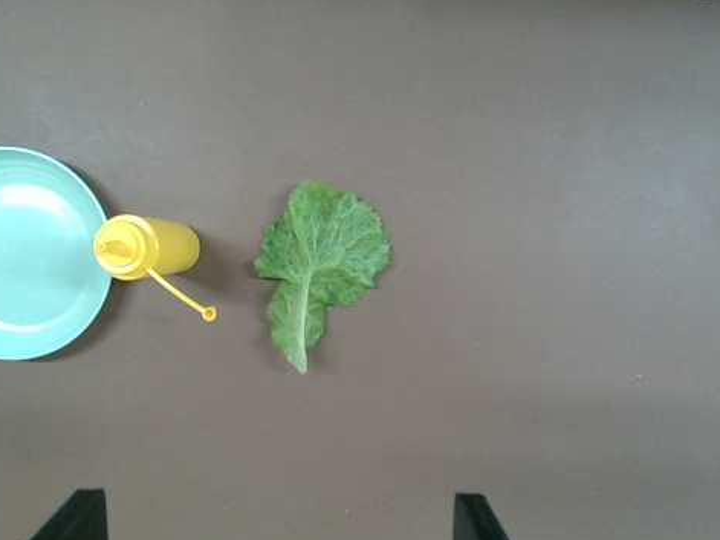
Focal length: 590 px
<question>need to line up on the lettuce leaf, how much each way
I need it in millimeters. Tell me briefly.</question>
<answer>Shift 16 millimeters to the right and 53 millimeters up.</answer>
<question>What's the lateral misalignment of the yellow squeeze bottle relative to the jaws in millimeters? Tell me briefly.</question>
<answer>Looks like 121 millimeters to the left.</answer>
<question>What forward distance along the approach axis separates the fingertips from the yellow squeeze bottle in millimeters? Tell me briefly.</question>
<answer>265 millimeters ahead.</answer>
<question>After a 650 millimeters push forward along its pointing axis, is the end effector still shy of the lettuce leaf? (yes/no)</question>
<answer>no</answer>
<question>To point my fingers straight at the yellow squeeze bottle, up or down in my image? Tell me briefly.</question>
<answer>Up, toward the yellow squeeze bottle.</answer>
